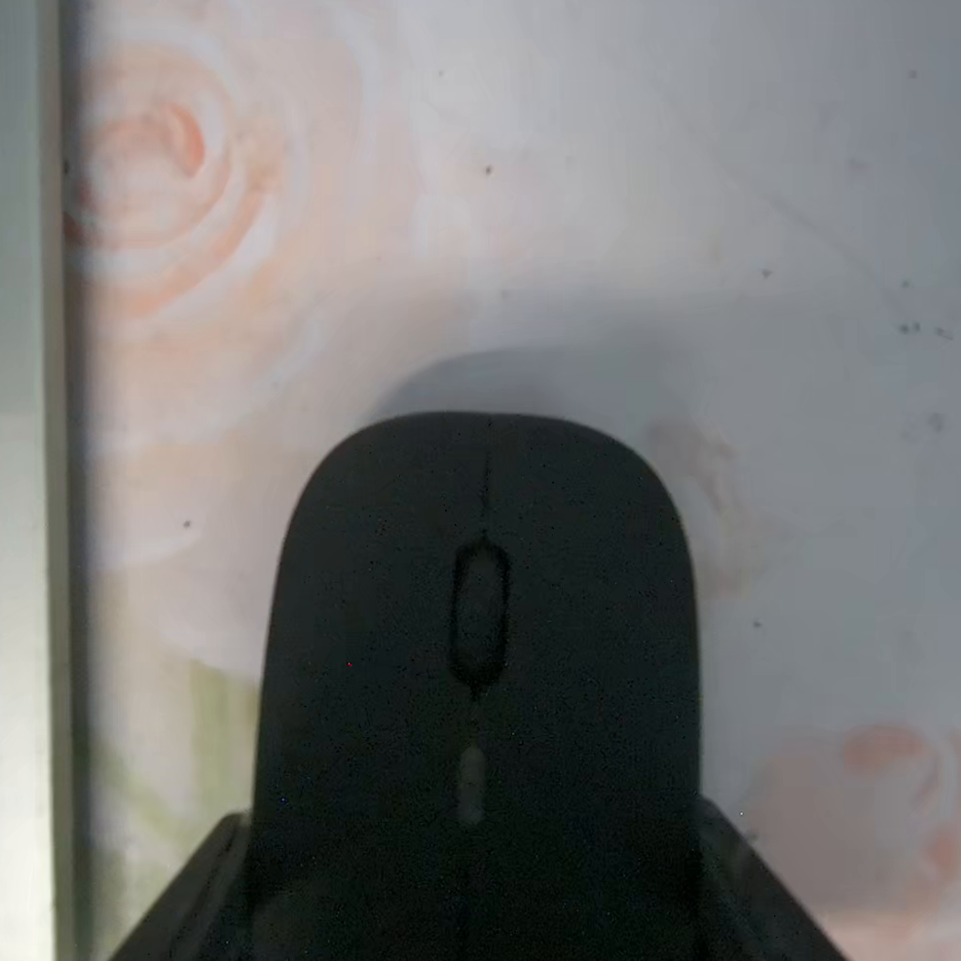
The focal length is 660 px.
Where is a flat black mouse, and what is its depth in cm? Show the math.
Location: (477, 609)
Endpoints: (261, 715), (698, 715)
Size in the image = 698 - 261 = 437 px
Actual size ≈ 5.1 cm
Depth = focal length · actual size / size in the image = 660 · 5.1 / 437 = 7.7 cm
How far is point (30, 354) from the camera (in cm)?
9.5
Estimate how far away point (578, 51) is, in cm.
10.0
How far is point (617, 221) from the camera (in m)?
0.101
